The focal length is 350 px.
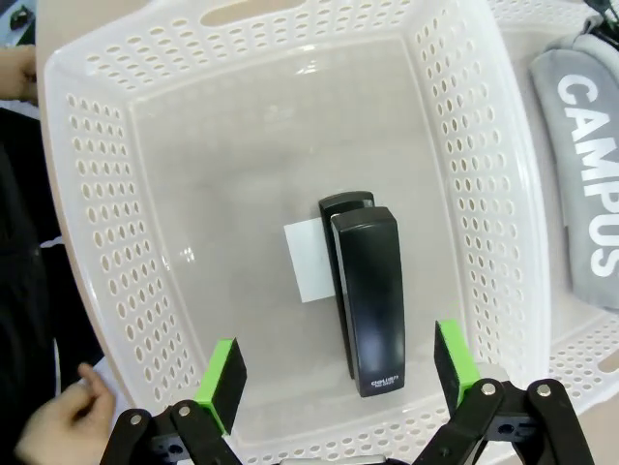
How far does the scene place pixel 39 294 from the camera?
0.24m

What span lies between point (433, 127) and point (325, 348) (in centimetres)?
16.0

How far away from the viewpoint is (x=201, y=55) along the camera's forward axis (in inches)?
6.82

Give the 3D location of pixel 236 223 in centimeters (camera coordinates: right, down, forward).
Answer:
(-4.5, -0.9, 20.9)

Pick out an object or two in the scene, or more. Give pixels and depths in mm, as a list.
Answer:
- stapler (362,292): 163 mm

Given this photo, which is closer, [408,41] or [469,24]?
[469,24]

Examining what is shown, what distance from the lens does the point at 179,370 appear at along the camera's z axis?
0.19 meters

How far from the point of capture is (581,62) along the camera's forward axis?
0.510ft

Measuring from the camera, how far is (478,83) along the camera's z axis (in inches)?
5.96

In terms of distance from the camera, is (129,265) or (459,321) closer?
(129,265)

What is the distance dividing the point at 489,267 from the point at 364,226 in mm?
95

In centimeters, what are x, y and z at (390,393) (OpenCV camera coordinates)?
(5.7, 11.2, 23.3)

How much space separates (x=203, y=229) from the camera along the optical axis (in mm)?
207

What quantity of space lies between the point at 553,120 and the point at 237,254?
24.3 centimetres

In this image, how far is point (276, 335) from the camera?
22.0 centimetres

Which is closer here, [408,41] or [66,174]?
[66,174]

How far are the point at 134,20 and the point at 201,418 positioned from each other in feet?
0.53

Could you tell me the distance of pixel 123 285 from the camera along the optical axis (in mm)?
158
